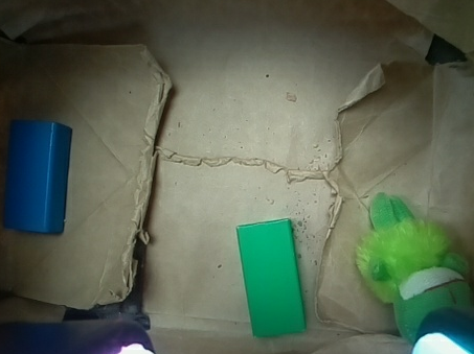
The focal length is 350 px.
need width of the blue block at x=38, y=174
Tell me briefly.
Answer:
Just about 3.5 cm.
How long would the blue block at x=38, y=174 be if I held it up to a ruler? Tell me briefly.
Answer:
Around 6.5 cm long.
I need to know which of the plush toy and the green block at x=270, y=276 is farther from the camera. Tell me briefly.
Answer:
The green block sits farther back.
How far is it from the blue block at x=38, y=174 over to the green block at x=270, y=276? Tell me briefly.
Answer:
roughly 14.5 cm
